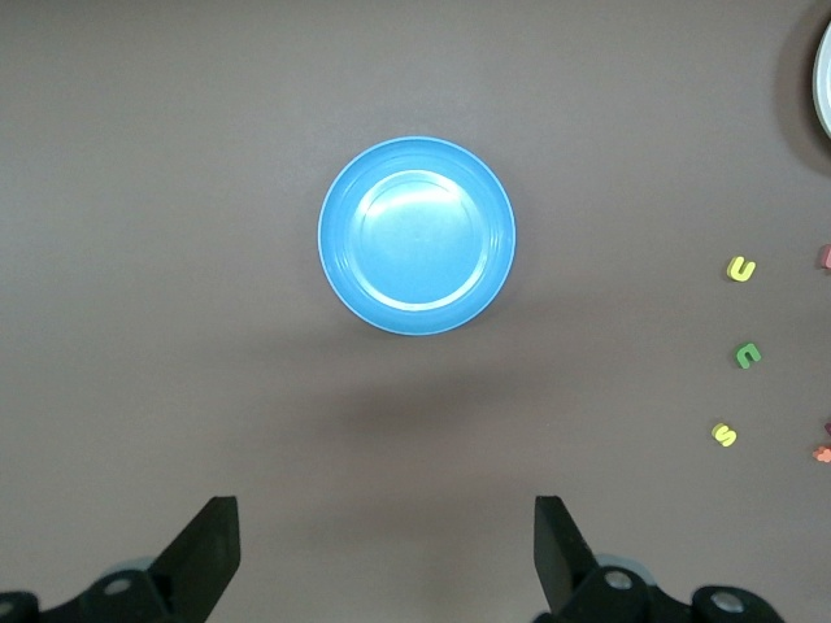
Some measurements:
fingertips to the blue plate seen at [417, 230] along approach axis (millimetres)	367
